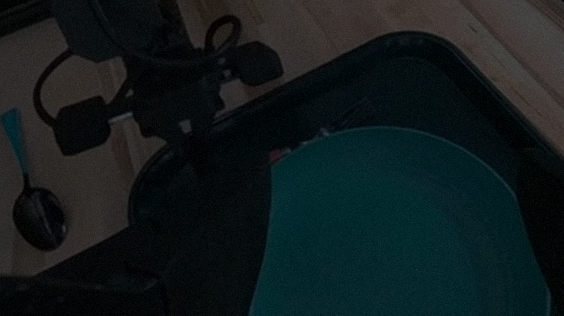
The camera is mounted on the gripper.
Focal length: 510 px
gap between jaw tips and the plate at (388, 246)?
about 0.328 m
